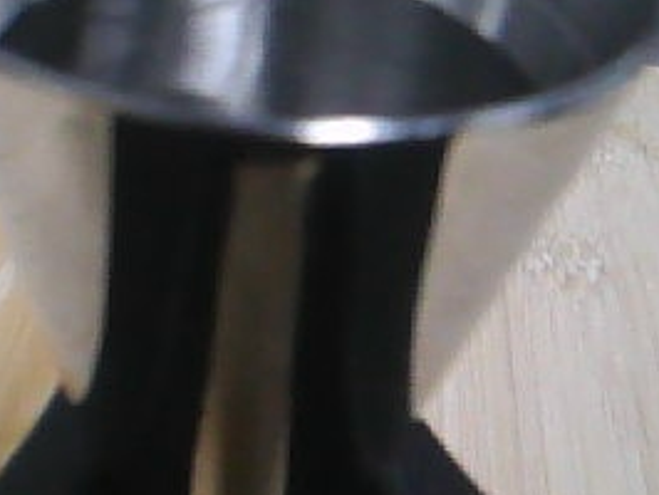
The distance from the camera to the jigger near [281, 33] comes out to 0.100 m.
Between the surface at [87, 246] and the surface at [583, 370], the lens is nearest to the surface at [87, 246].
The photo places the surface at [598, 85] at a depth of 0.064 m.
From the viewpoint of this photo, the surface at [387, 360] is 0.073 m away.
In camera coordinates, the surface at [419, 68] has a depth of 0.096 m.
